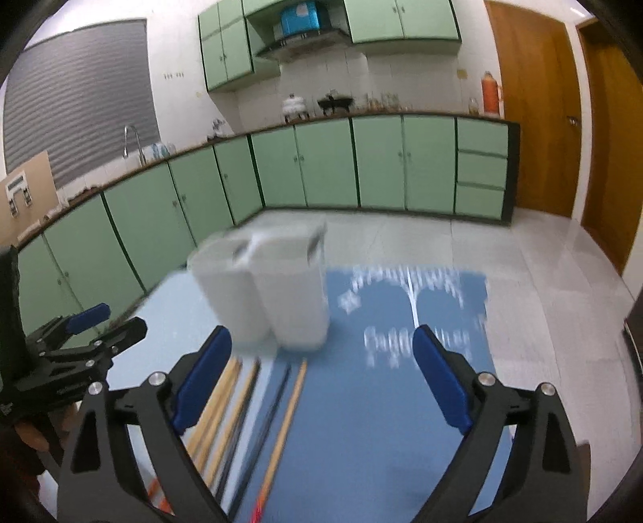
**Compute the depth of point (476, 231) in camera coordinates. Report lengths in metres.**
Its depth is about 1.477 metres.

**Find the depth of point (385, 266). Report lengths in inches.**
Close to 50.7 inches.

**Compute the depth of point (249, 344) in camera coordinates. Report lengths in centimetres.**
Point (249, 344) sits about 30.3 centimetres away.

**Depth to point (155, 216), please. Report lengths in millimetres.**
Roughly 1280 millimetres.

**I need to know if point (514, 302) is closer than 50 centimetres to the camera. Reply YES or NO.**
NO

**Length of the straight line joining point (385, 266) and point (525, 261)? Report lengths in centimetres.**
Around 91.1 centimetres, point to point.

